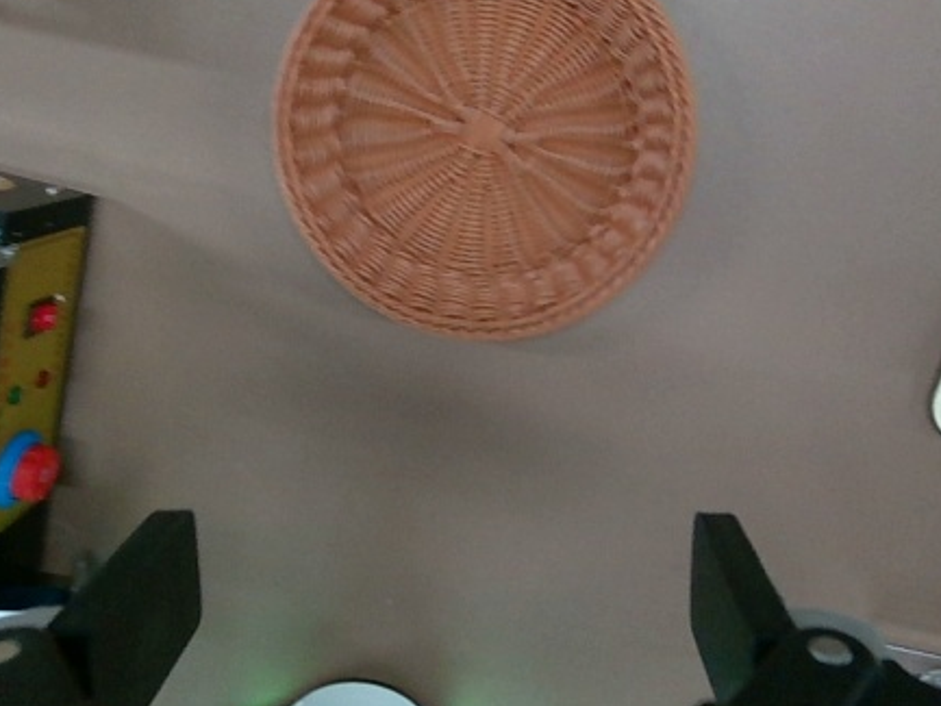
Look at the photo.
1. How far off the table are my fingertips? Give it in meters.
0.492 m.
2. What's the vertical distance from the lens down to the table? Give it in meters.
0.643 m.
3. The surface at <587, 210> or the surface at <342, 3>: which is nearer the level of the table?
The surface at <587, 210>.
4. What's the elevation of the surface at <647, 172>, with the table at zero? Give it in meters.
0.034 m.
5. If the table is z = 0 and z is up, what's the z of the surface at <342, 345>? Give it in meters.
0.000 m.
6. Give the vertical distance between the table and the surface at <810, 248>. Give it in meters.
0.000 m.
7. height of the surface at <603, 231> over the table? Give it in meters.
0.026 m.
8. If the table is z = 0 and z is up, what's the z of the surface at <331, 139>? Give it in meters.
0.018 m.
